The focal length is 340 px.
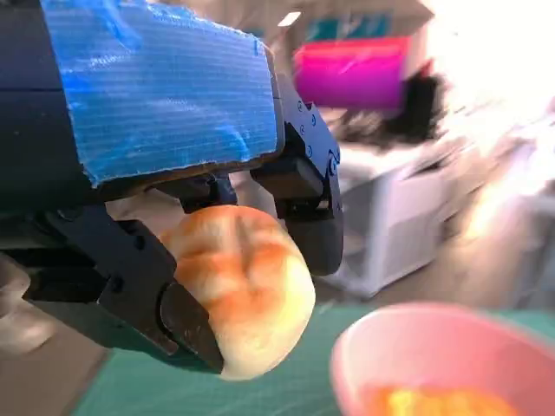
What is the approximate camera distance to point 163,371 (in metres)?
0.348

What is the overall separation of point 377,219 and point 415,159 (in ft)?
1.132

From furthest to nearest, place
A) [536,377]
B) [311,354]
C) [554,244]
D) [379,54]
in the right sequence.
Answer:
[379,54] → [554,244] → [311,354] → [536,377]

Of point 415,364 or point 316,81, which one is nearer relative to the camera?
point 415,364

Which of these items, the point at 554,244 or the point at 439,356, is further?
the point at 554,244

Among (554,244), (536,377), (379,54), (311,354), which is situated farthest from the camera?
(379,54)

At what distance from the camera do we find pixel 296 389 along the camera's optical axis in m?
0.339

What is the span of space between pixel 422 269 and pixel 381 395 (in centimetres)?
185.9

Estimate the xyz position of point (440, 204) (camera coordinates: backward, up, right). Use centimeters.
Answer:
(-187.4, 3.3, 91.1)

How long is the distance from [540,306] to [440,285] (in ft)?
2.950

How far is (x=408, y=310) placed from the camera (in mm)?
319

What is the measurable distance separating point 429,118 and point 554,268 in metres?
1.048

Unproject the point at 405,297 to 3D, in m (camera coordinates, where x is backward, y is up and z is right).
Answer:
(-1.724, -0.446, 0.656)

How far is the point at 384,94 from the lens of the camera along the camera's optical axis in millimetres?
1668

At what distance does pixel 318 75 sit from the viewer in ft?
5.725

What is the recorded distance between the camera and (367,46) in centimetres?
165.2

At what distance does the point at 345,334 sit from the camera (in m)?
0.276

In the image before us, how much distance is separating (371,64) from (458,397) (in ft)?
5.373

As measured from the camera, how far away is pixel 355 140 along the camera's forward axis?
5.816 feet

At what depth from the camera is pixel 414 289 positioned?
179.0cm

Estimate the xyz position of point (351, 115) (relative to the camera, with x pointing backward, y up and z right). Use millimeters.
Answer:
(-1824, 507, 404)

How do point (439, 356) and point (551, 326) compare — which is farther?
point (551, 326)

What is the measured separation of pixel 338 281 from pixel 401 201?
1.661 ft
